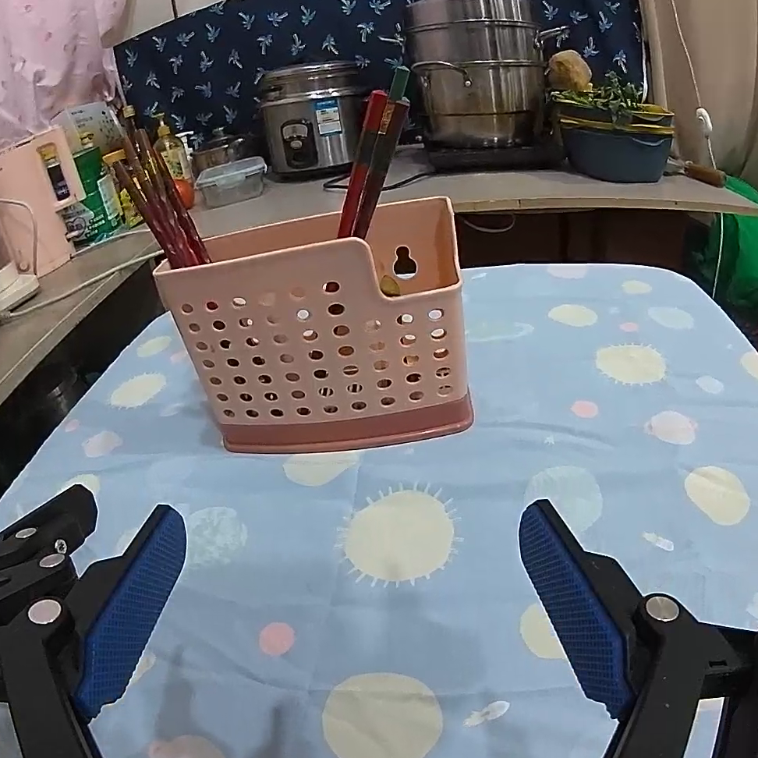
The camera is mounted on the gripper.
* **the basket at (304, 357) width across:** 179 mm
